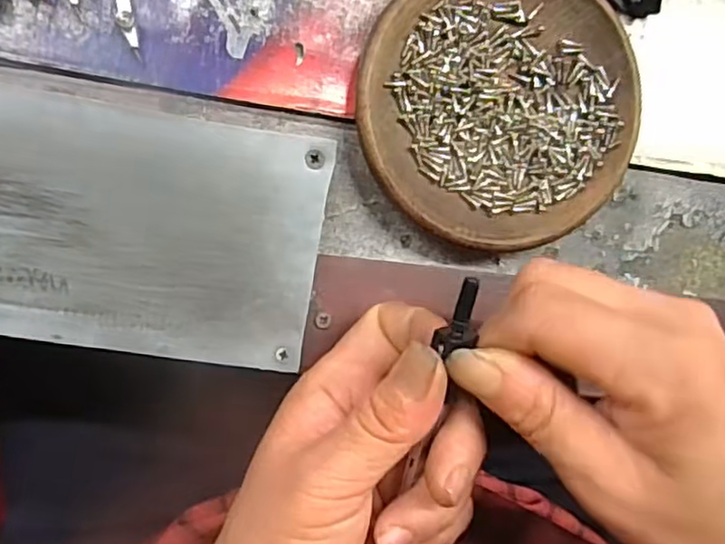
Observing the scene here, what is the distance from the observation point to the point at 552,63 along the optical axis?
0.888 feet

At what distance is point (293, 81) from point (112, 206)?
3.46 inches

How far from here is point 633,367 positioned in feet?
0.594

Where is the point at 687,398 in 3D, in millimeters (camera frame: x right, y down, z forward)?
(87, 34, 177)

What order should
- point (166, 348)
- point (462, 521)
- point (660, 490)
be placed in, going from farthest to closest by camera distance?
point (166, 348) > point (462, 521) > point (660, 490)

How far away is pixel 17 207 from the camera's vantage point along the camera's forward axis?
9.40 inches

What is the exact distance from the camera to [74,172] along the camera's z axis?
240mm

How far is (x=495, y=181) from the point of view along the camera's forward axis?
0.885 ft

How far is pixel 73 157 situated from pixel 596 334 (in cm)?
19.4

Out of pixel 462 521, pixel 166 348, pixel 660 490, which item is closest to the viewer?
pixel 660 490

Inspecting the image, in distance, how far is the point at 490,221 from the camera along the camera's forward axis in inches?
10.54

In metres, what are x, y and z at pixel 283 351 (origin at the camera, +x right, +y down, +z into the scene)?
(-0.032, 0.032, 0.260)

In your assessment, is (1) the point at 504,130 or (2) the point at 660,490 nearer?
(2) the point at 660,490

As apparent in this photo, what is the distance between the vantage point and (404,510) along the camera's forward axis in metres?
0.212

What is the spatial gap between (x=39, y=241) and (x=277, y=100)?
108mm

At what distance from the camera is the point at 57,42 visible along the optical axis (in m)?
0.243

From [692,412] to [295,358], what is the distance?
0.143 m

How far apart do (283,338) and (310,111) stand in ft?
0.307

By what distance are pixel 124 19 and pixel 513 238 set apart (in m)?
0.176

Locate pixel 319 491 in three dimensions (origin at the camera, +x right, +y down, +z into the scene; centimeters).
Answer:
(-1.3, 6.7, 19.9)

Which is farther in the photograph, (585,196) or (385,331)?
(585,196)

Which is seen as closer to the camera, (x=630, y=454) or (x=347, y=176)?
(x=630, y=454)

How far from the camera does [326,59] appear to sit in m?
0.262
